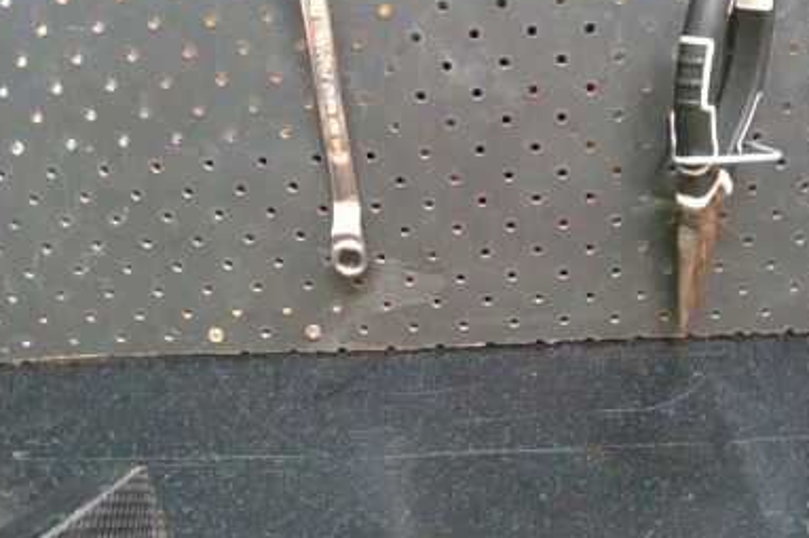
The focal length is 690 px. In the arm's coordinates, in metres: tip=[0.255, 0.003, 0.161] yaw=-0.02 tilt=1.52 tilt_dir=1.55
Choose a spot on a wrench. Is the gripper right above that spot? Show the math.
Wrench: at (322, 81)
Spot straight below the gripper: below the image
Offset right in the image ≈ -0.083 m
Offset up in the image ≈ 0.233 m
Image right, in the arm's axes = (cos(yaw), sin(yaw)) = (cos(-0.02), sin(-0.02)) = (1.000, -0.020)
Image up, in the arm's axes = (-sin(yaw), cos(yaw)) = (0.020, 1.000)
Move = offset right × image right + offset up × image up = -0.083 × (1.000, -0.020) + 0.233 × (0.020, 1.000) = (-0.078, 0.235) m
New position = tip + move = (0.255, 0.003) + (-0.078, 0.235) = (0.177, 0.238) m
Length of the move = √((-0.078)² + 0.235²) = 0.248 m
Lined up (within 0.02 m)? 0.248 ≥ 0.02, so no
